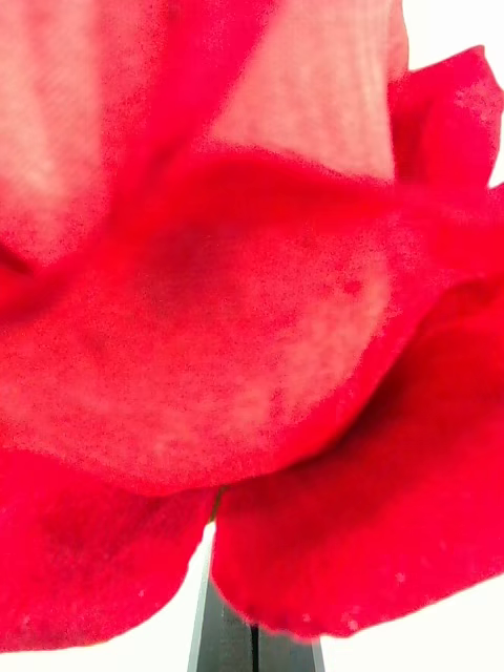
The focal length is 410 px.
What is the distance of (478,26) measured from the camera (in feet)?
0.76

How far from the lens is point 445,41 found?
23.1 centimetres

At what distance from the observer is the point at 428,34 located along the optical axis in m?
0.23

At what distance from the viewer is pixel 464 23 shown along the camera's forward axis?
23.0 cm

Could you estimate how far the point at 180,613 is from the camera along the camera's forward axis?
29.7 centimetres

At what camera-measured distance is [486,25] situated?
230mm

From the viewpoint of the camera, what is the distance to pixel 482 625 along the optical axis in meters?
0.30

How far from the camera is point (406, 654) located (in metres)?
0.30

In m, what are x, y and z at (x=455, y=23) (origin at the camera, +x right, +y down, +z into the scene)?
(0.117, -0.176, 0.229)

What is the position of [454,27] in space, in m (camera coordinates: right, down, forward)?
(0.117, -0.174, 0.230)

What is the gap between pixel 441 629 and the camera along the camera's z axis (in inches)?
11.74
